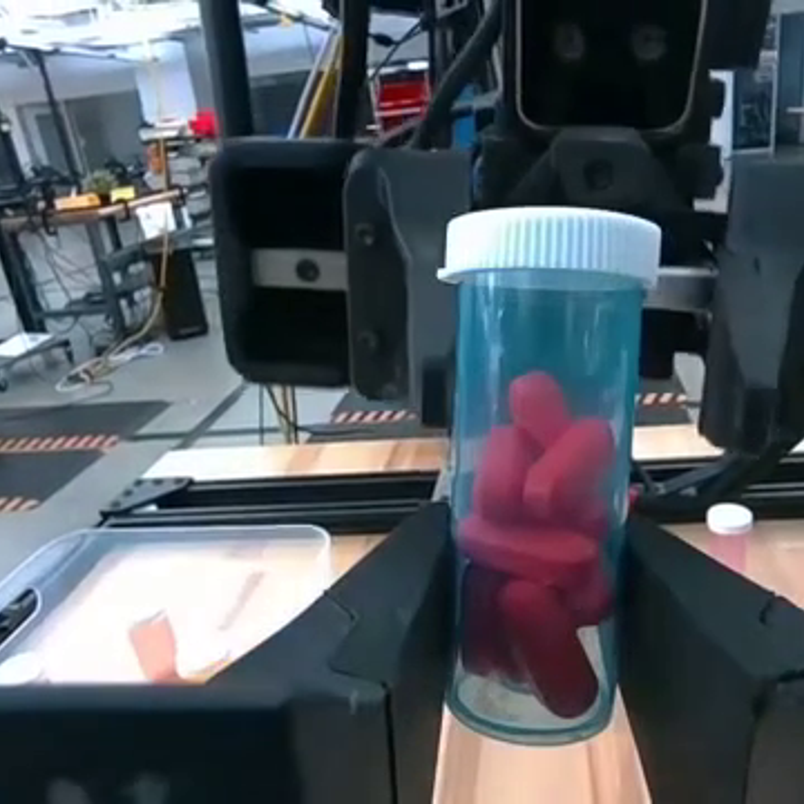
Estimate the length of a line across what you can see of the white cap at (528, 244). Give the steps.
Actual span ≈ 2.6 cm
Opposite edges: (448, 242), (660, 249)
Apparent span = √((660 − 448)² + (249 − 242)²) = 212 px
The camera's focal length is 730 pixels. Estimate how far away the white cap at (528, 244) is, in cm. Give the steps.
Distance = focal length × actual span ÷ apparent span = 730 × 2.6 ÷ 212 = 9.0 cm
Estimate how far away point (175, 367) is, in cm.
377.4
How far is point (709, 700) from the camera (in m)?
0.068
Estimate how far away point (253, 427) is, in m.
2.951
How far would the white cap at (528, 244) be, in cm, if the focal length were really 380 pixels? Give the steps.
Distance = focal length × actual span ÷ apparent span = 380 × 2.6 ÷ 212 = 4.7 cm
